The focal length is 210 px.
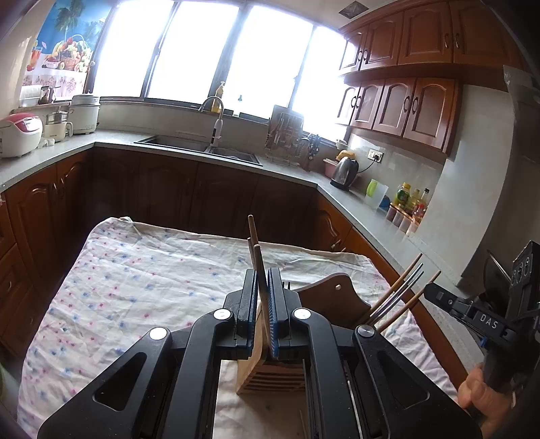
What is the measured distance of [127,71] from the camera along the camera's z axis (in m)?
1.251

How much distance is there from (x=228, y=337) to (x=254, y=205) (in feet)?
3.913

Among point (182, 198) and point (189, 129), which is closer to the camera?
point (182, 198)

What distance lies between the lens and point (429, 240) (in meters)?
0.718

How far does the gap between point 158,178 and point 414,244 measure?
139.6 centimetres

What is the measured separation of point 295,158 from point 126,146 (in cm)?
119.6

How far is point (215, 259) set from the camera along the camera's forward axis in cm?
44.0

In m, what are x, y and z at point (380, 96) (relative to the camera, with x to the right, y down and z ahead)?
(0.806, -0.835, 1.037)

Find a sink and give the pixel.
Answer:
[199, 147]

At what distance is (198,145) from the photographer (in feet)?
4.577

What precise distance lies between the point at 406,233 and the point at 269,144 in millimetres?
1083

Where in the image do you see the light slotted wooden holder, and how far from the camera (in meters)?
(267,375), 0.170 meters

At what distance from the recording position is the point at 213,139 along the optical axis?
1409mm

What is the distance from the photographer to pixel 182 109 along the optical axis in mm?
1397

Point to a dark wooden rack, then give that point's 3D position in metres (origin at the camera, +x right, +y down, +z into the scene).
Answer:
[332,301], at (0.079, 0.086, 0.205)

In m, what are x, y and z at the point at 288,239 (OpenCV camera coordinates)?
(0.192, 0.120, 1.393)

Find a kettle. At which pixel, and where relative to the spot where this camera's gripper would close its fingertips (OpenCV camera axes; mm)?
(344, 172), offset (571, -363, 1163)

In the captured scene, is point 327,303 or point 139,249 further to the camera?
point 139,249

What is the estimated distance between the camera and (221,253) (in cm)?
45.8

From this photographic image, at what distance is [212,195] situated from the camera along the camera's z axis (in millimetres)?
1190

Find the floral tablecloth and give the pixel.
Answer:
[142,280]

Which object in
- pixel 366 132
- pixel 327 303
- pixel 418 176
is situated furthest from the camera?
pixel 366 132

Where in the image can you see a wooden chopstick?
[258, 260]
